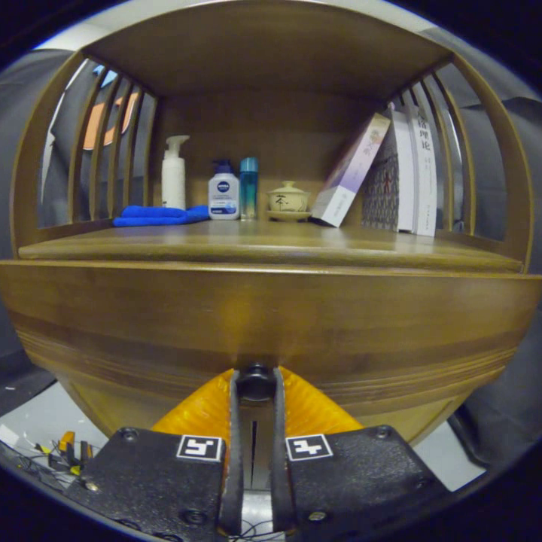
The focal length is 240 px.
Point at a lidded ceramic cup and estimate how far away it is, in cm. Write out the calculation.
Location: (287, 201)
Endpoints: (268, 200), (309, 202)
Size in pixels = sqrt((309 - 268)^2 + (202 - 200)^2) = 41 px
True size ≈ 7.2 cm
Depth = focal length * true size / size in pixels = 240 * 7.2 / 41 = 42.1 cm
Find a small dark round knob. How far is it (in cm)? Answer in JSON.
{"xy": [257, 382], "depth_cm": 12.9}
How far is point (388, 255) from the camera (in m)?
0.141
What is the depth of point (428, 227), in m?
0.296
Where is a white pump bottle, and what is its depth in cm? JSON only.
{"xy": [175, 173], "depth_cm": 39.5}
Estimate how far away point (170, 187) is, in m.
0.399
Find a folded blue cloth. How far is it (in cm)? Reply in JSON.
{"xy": [159, 217], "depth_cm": 35.3}
